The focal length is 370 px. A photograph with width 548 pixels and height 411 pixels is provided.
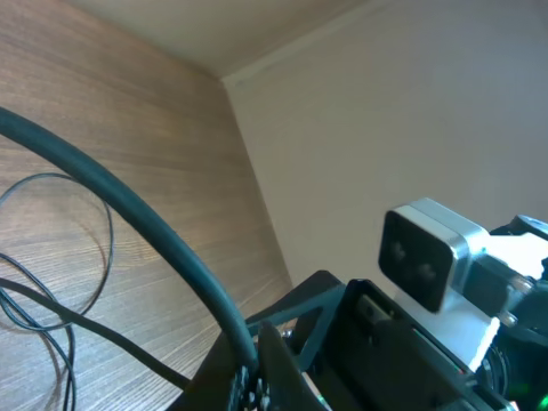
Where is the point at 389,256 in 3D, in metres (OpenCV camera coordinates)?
(0.060, 0.026, 0.195)

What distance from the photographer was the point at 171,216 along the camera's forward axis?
568mm

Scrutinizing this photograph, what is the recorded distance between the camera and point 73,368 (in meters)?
0.346

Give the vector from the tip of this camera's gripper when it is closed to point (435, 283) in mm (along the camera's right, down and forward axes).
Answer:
(80, 2, 78)

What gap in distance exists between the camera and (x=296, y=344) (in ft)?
0.710

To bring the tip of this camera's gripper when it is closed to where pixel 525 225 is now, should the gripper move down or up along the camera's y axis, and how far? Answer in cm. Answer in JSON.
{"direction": "up", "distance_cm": 2.3}

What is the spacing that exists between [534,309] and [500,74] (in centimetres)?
72.0

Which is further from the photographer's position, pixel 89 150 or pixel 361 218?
pixel 361 218

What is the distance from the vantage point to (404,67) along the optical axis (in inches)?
32.13

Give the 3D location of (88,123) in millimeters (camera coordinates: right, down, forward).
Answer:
(-242, -107, 470)

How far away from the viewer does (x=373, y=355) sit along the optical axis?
0.198 m

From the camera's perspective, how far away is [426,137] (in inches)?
31.88

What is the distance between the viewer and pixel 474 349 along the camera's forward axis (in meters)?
0.178

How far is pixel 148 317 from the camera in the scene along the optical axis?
457mm

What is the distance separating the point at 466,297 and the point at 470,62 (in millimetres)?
754

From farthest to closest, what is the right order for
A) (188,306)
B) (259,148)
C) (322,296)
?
(259,148), (188,306), (322,296)

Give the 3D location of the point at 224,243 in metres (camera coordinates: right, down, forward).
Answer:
(-0.093, 0.071, 0.687)

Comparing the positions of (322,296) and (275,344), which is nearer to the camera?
(275,344)

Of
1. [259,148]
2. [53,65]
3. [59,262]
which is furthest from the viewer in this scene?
[259,148]

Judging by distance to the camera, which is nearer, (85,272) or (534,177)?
(85,272)

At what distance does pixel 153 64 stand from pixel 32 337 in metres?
0.513

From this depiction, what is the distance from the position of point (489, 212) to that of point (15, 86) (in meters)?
0.830

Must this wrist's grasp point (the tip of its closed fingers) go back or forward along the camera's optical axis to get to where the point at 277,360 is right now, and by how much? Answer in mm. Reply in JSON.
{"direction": "back", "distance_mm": 26}

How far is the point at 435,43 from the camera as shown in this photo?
791 mm

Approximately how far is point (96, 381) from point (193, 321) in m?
0.180

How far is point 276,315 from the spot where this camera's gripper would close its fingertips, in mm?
97

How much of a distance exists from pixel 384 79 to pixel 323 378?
0.753 metres
